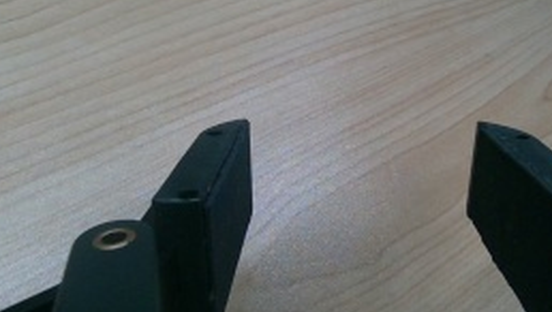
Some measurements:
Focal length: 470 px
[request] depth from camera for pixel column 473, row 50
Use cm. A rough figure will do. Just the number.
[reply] 18
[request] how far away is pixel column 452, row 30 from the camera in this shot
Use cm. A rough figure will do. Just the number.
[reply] 18
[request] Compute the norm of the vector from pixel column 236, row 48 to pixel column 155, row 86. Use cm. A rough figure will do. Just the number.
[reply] 3
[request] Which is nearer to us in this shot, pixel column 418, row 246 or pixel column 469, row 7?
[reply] pixel column 418, row 246
